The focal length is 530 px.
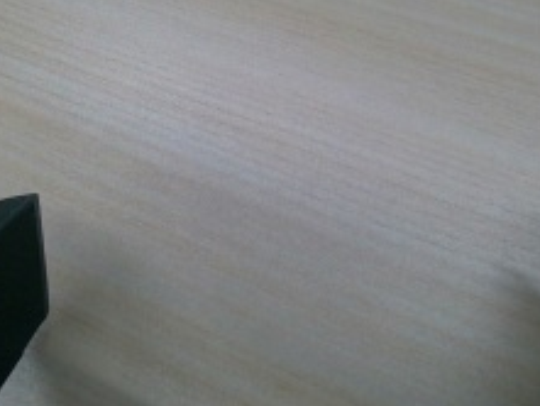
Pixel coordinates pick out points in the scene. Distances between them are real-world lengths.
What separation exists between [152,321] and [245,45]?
6.7cm

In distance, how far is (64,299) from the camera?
0.326 ft

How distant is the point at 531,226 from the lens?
10.6 cm

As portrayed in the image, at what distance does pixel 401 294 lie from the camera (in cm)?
10.1

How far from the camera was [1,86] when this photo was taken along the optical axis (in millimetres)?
119

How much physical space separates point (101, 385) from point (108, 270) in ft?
0.068

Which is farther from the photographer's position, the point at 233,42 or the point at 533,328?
the point at 233,42

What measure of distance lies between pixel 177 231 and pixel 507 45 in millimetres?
88

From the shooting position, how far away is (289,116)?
11.6cm

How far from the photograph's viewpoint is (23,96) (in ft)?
0.387

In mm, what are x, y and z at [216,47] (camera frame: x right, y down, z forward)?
(-13, -37, 124)

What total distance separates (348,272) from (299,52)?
0.054 meters

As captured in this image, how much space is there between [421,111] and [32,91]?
88 millimetres

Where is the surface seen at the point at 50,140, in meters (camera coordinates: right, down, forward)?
(-0.048, -0.014, 0.113)

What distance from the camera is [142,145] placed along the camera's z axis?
11.3cm

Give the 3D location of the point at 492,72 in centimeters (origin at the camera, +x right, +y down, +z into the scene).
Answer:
(5.1, -3.0, 12.2)

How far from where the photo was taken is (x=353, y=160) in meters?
0.112

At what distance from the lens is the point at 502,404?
0.306ft

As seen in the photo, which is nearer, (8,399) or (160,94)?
(8,399)
